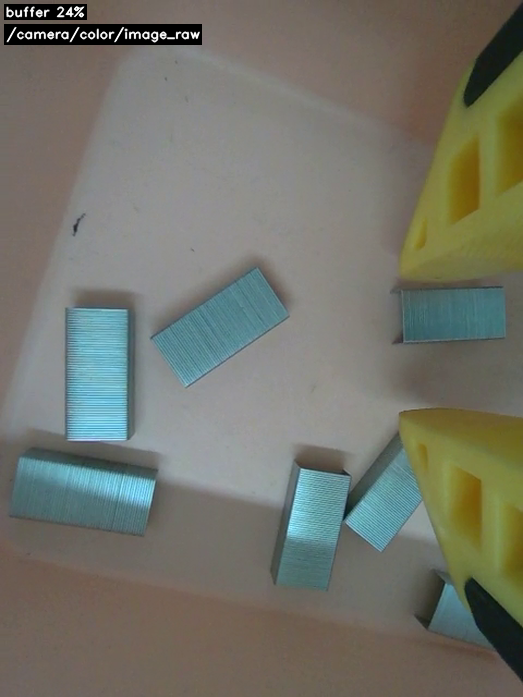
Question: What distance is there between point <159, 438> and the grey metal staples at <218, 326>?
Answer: The distance from point <159, 438> to the grey metal staples at <218, 326> is 2.8 centimeters.

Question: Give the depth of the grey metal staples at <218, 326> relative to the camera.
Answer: The z-distance from the camera to the grey metal staples at <218, 326> is 8.8 centimeters.

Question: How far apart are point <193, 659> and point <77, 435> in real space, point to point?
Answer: Measured in 3D, the distance from point <193, 659> to point <77, 435> is 4.7 centimeters.

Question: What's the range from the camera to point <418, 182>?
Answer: The distance between the lens and point <418, 182> is 10.1 centimeters.

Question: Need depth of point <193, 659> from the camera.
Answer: Point <193, 659> is at a depth of 7.9 centimeters.

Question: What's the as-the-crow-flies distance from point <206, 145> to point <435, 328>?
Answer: Point <206, 145> and point <435, 328> sit about 6.5 centimeters from each other.

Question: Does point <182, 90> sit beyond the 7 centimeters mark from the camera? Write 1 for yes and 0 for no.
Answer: 1

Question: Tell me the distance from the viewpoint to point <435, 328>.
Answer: Point <435, 328> is at a depth of 9.8 centimeters.

